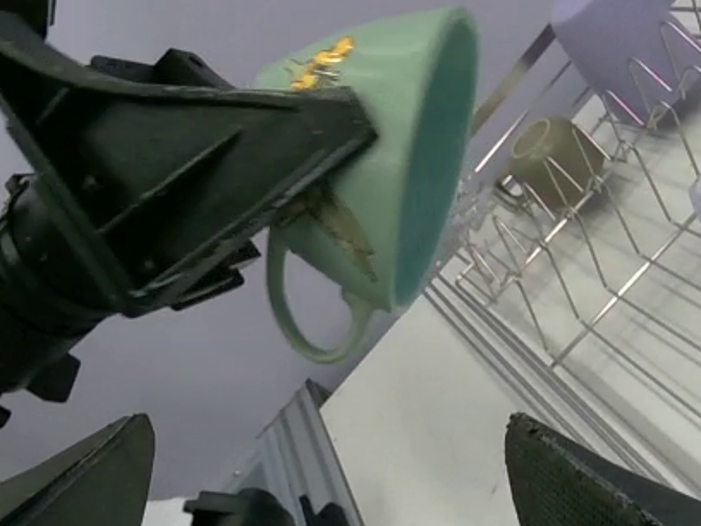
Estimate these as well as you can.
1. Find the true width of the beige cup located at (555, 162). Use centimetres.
6.7 cm
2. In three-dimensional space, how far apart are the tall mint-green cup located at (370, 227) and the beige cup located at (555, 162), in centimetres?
39.8 cm
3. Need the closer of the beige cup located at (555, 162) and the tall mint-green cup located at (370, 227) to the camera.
the tall mint-green cup
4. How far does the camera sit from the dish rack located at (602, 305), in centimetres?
49.5 cm
